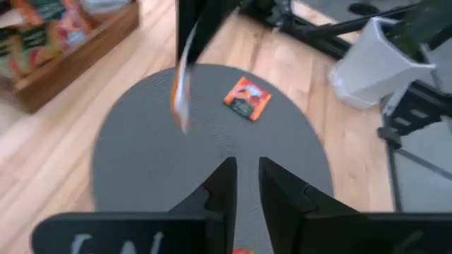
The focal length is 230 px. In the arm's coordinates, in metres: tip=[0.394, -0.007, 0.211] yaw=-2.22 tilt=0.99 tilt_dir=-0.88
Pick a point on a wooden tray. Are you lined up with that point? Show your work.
Wooden tray: pixel (67, 39)
Where the gripper would land if lowered straight down: (179, 239)
Offset right in the image: about -0.199 m
Offset up in the image: about 0.244 m
Image right, in the arm's axes = (cos(yaw), sin(yaw)) = (cos(-2.22), sin(-2.22)) = (-0.605, -0.797)
Image up, in the arm's axes = (-sin(yaw), cos(yaw)) = (0.797, -0.605)
Move = offset right * image right + offset up * image up = -0.199 * (-0.605, -0.797) + 0.244 * (0.797, -0.605) = (0.315, 0.011) m
New position = tip + move = (0.394, -0.007) + (0.315, 0.011) = (0.709, 0.004) m
Distance to move = sqrt(0.315^2 + 0.011^2) = 0.315 m
Lined up (within 0.02 m)? 0.315 >= 0.02, so no
